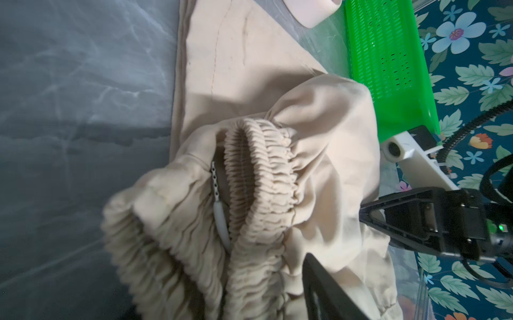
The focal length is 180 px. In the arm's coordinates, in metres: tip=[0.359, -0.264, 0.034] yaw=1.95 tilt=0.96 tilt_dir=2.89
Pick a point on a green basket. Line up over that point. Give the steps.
Green basket: at (389, 67)
Going straight down, the gripper lands at: (244, 265)
Error right in the image ≈ 0.263 m
Error up in the image ≈ 0.234 m
Image right, in the arm's axes = (cos(yaw), sin(yaw)) = (cos(1.95), sin(1.95)) = (-0.370, 0.929)
Image up, in the arm's axes = (-sin(yaw), cos(yaw)) = (-0.929, -0.370)
Move = error right × image right + error up × image up = 0.263 × (-0.370, 0.929) + 0.234 × (-0.929, -0.370) = (-0.315, 0.158) m
Goal = tip + move = (0.359, -0.264) + (-0.315, 0.158) = (0.044, -0.106) m
Distance to move = √((-0.315)² + 0.158²) = 0.352 m
Lined up to begin with (within 0.02 m)? 0.352 ≥ 0.02, so no
